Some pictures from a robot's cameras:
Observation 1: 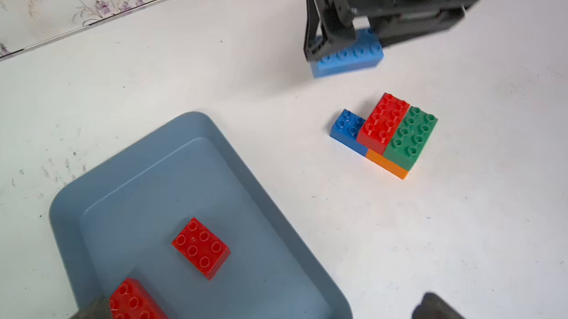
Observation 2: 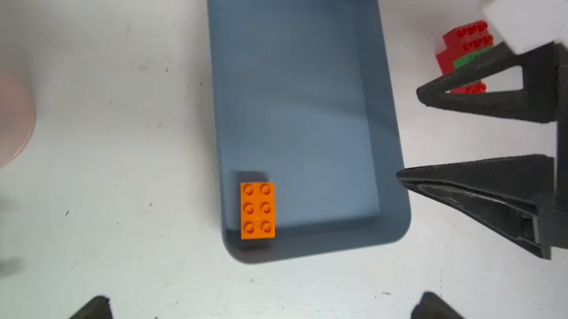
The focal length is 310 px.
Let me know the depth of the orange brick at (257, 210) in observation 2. 283 mm
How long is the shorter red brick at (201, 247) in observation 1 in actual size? 51 mm
